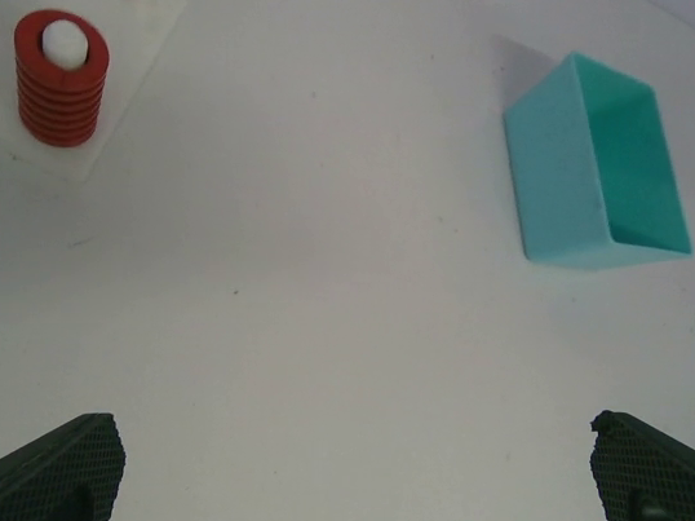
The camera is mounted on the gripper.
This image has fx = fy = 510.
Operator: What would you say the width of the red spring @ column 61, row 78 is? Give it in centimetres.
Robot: 3.0 cm.
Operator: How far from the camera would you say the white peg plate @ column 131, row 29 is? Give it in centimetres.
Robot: 25.3 cm.
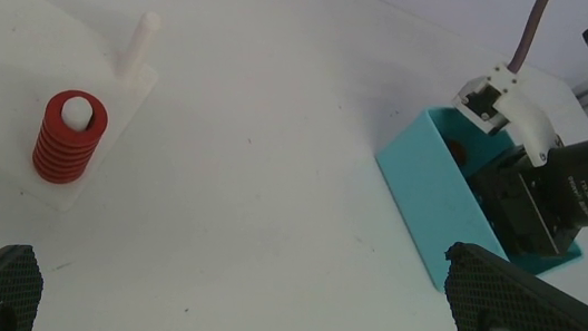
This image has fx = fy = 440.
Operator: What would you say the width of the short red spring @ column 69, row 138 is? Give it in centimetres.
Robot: 2.9 cm.
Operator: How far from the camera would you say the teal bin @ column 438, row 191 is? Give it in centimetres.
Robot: 34.0 cm.
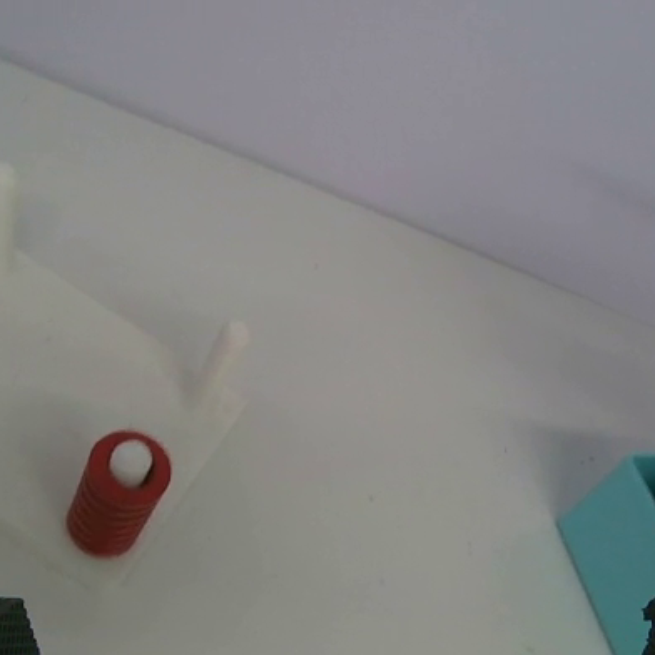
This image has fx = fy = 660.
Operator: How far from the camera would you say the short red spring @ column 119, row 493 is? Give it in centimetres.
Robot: 22.6 cm.
